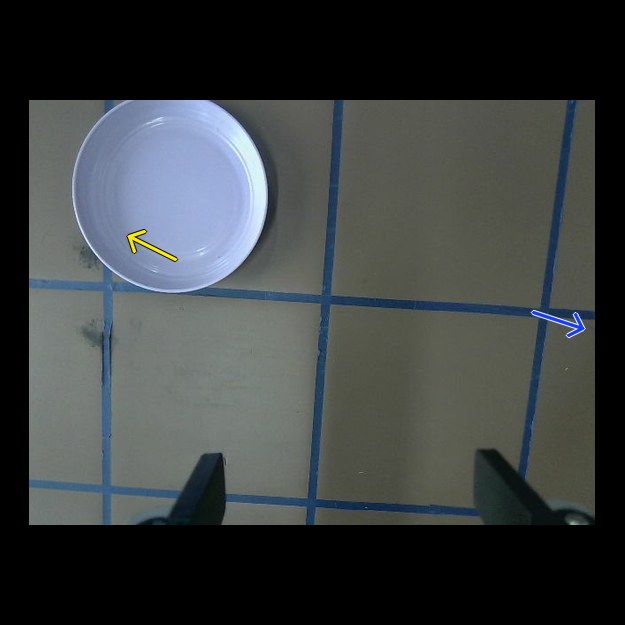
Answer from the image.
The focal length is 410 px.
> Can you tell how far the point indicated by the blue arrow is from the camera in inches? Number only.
18
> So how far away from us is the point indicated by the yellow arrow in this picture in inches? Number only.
17
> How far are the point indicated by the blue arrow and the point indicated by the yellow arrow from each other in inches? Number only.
20
